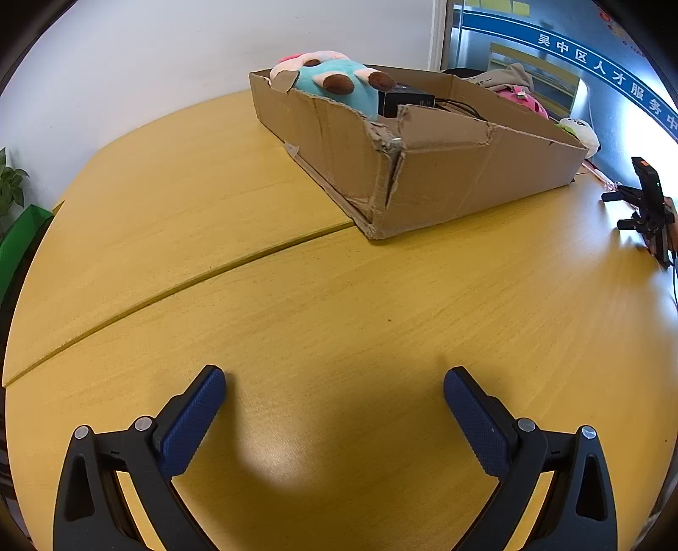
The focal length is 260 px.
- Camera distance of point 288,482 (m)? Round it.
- 0.09 meters
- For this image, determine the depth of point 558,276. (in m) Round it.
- 0.16 meters
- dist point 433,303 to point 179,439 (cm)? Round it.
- 14 centimeters
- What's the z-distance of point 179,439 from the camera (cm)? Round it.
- 6 centimeters
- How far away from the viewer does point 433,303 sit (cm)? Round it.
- 14 centimeters
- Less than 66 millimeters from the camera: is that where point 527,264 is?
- nope
